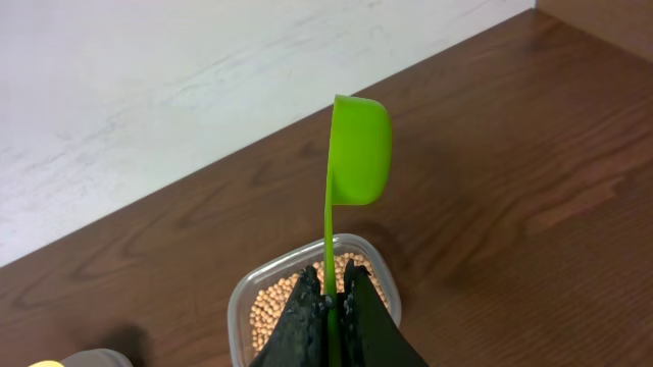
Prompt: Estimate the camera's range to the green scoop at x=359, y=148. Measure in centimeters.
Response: 11.9 centimeters

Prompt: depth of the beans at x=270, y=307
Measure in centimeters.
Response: 33.8 centimeters

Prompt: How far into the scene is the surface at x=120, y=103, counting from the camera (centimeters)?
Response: 48.4 centimeters

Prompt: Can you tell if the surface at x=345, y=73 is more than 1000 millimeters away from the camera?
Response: no

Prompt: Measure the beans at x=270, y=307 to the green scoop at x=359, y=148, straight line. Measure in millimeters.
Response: 268 millimeters

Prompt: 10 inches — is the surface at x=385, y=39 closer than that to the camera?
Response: no

